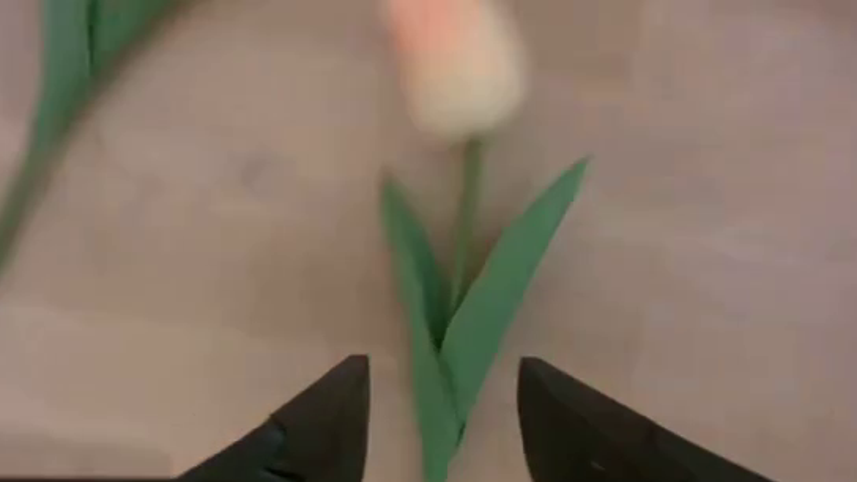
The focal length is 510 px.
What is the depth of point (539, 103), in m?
0.157
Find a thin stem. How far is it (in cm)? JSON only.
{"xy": [468, 186], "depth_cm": 16.0}
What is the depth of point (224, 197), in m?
0.161
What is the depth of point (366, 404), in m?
0.093
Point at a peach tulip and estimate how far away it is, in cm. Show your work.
Location: (456, 66)
Edge pixels: (399, 75), (522, 43)
Span in pixels = √((522 − 399)² + (75 − 43)²) = 127 px
Actual span ≈ 3.9 cm
Distance from the camera = focal length × actual span ÷ span in pixels = 510 × 3.9 ÷ 127 = 15.7 cm
